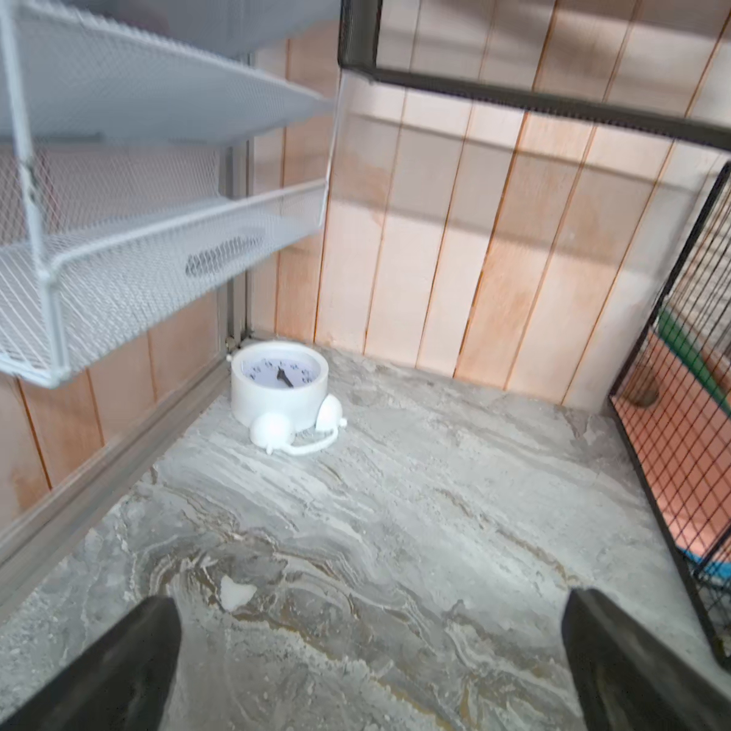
- Does reaching the white alarm clock mean moving the hand left or right? Reply in plain English.
- That's left.
- How far must I push the gripper forward so the fingertips line up with the white alarm clock (m)? Reply in plain English.
- The white alarm clock is 0.231 m ahead.
